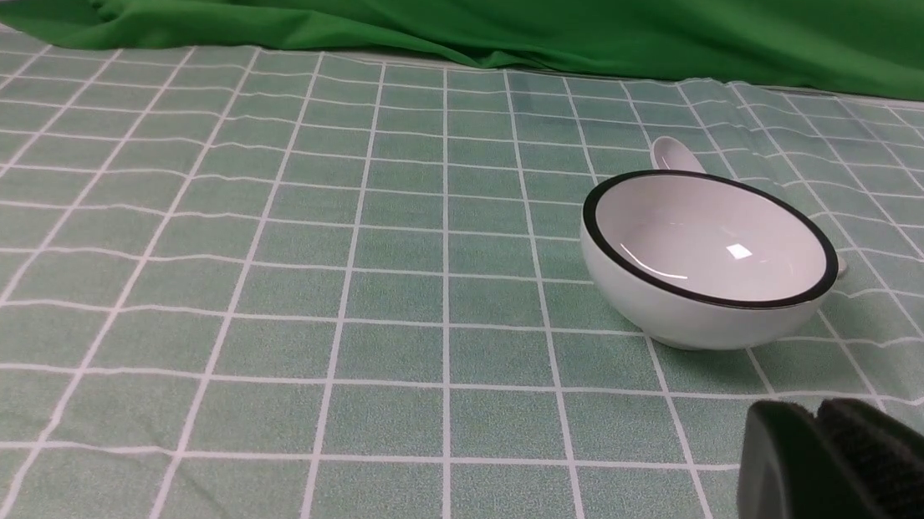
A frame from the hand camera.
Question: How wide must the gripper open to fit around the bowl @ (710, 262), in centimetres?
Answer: 11.1

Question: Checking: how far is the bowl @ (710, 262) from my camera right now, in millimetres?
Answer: 371

